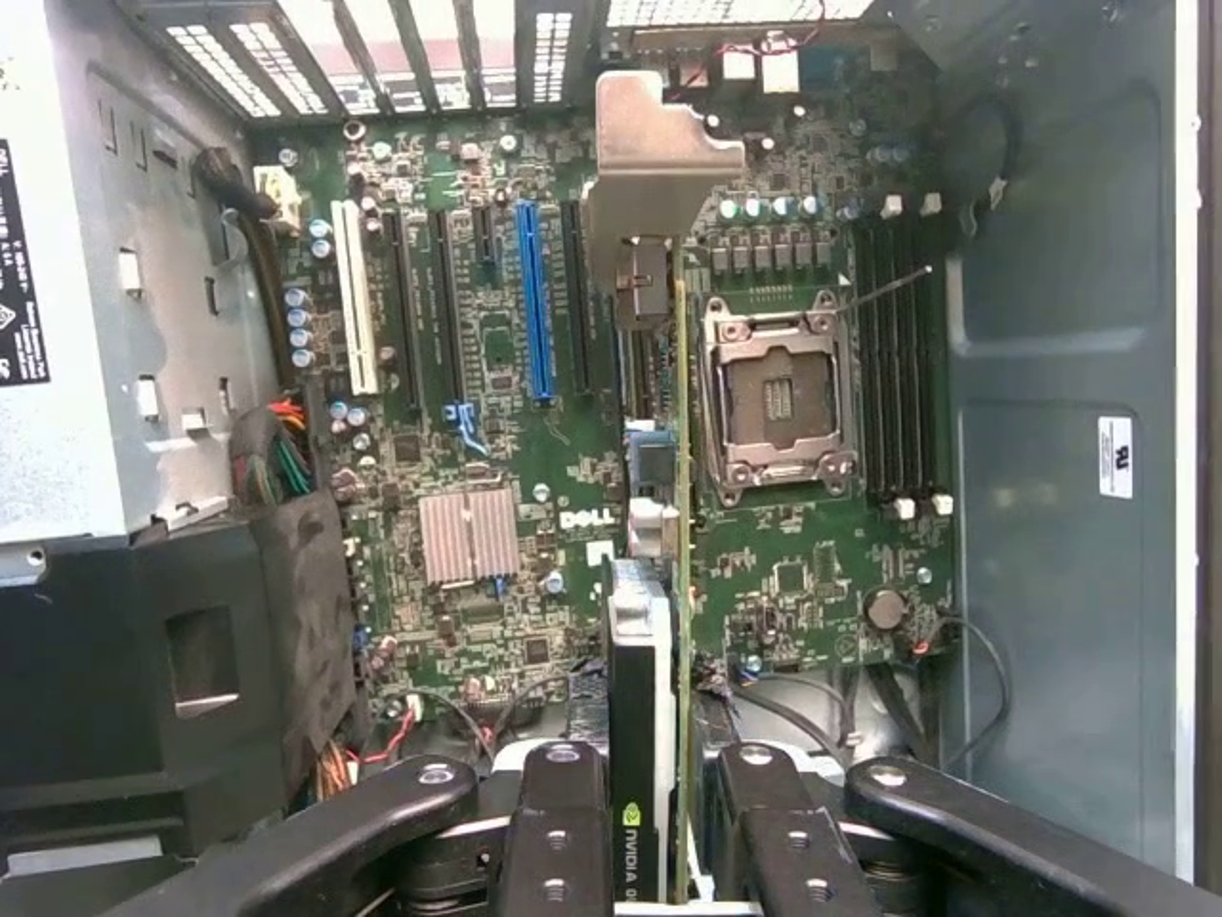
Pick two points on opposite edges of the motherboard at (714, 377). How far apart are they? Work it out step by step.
Physical size ~ 30.7 cm
Endpoints: (324, 430), (944, 346)
Size in the image = sqrt((944 - 324)**2 + (430 - 346)**2) = 626 px
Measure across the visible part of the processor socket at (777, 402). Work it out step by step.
Physical size ~ 8.3 cm
Endpoints: (772, 314), (783, 481)
Size in the image = sqrt((783 - 772)**2 + (481 - 314)**2) = 167 px
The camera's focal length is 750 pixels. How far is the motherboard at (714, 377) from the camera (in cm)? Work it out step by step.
Distance = focal length * physical size / size in the image = 750 * 30.7 / 626 = 36.8 cm
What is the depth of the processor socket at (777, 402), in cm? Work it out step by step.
Distance = focal length * physical size / size in the image = 750 * 8.3 / 167 = 37.3 cm
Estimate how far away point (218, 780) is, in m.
0.232
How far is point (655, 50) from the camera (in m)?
0.337
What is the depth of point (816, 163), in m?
0.366
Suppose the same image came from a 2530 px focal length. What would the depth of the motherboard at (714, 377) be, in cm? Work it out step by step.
Distance = focal length * physical size / size in the image = 2530 * 30.7 / 626 = 124.1 cm
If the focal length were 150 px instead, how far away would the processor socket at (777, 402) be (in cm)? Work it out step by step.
Distance = focal length * physical size / size in the image = 150 * 8.3 / 167 = 7.5 cm
